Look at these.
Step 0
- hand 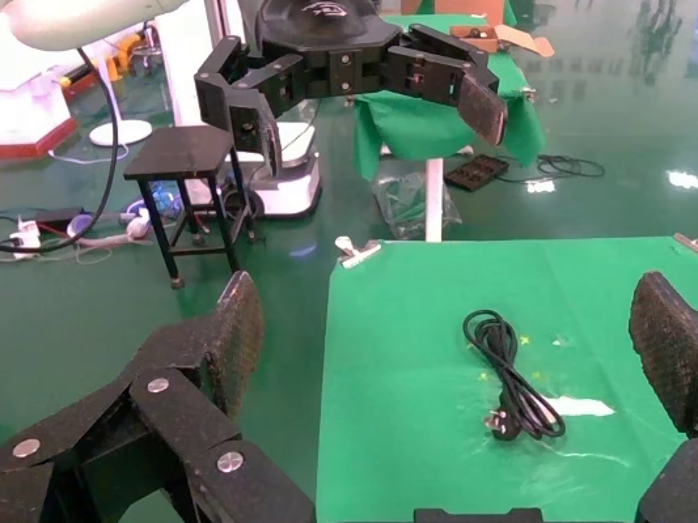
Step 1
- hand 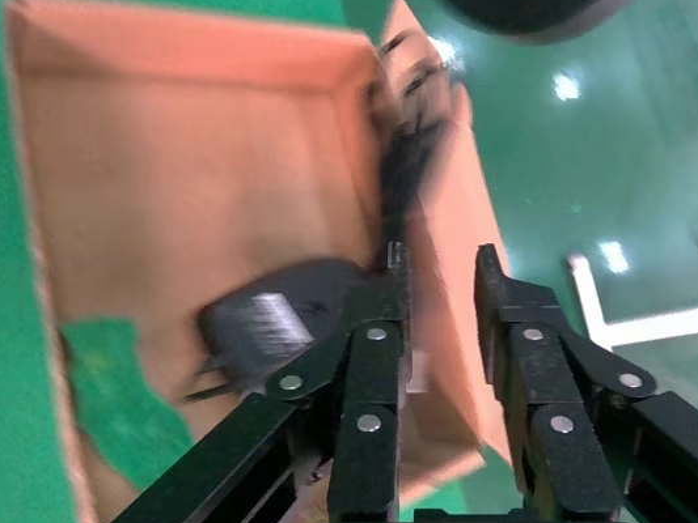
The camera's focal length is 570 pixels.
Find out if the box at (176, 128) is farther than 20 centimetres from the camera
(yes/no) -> yes
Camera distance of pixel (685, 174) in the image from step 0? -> Looks like 207 centimetres.
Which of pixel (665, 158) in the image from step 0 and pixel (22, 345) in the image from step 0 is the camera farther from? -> Pixel (665, 158) in the image from step 0.
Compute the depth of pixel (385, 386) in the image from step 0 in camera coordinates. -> Estimated at 65 centimetres.
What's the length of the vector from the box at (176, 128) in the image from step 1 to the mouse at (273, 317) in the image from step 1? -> My estimate is 11 centimetres.
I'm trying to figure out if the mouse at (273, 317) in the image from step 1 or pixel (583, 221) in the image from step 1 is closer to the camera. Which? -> I'd say the mouse at (273, 317) in the image from step 1.
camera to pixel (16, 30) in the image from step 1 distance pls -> It's about 27 centimetres away.
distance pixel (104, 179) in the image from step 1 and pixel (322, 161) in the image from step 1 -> About 12 centimetres.
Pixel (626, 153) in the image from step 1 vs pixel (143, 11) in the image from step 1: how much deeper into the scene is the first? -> Approximately 136 centimetres.
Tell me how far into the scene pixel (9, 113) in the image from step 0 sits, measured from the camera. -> It's roughly 254 centimetres from the lens.
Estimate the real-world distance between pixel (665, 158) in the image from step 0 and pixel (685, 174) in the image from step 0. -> They're about 14 centimetres apart.
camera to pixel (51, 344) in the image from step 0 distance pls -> That's 164 centimetres.
